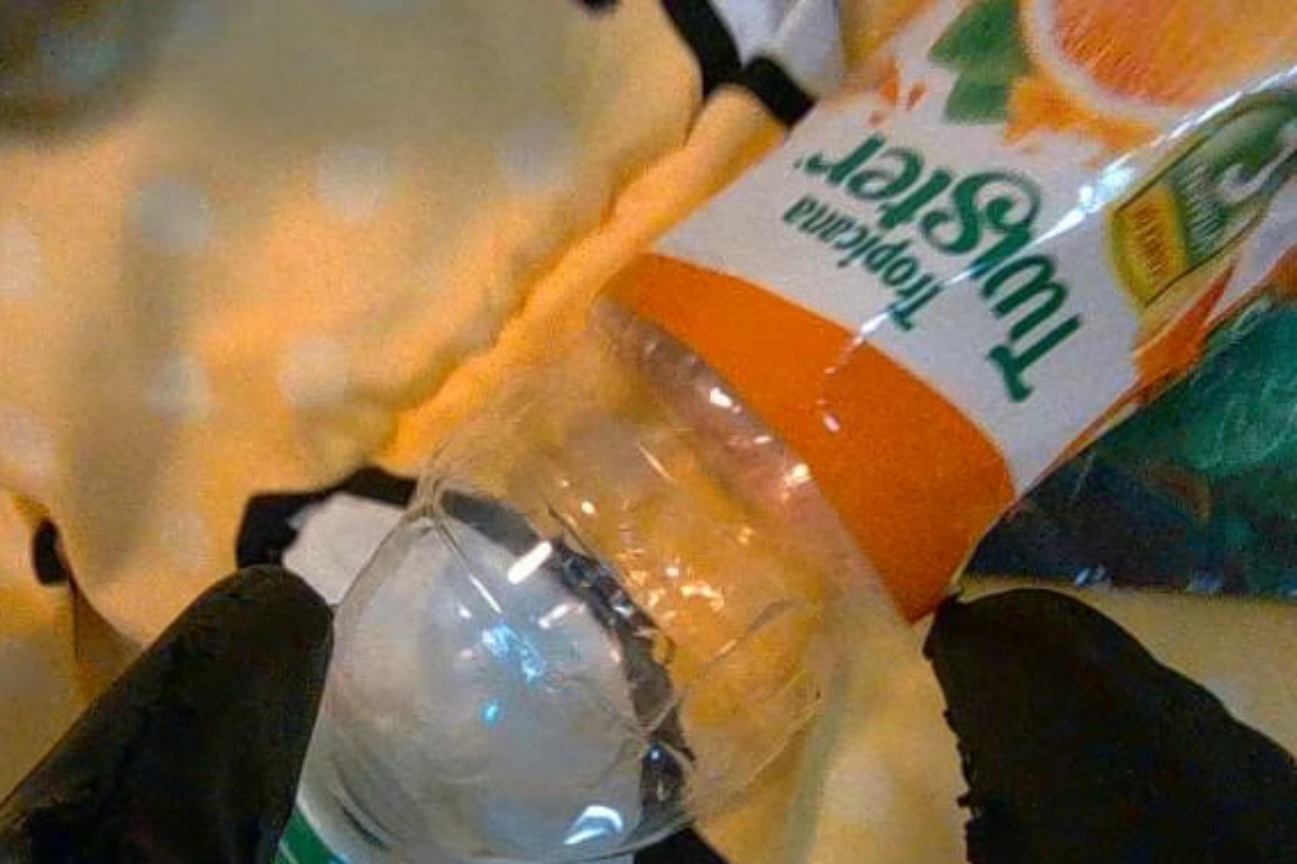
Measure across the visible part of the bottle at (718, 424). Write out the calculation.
Real size ≈ 4.6 cm
Edges: (605, 303), (892, 609)
Size in the image = √((892 − 605)² + (609 − 303)²) = 420 px
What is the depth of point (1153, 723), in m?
0.070
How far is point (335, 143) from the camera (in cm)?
11.3
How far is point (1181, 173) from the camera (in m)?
0.082
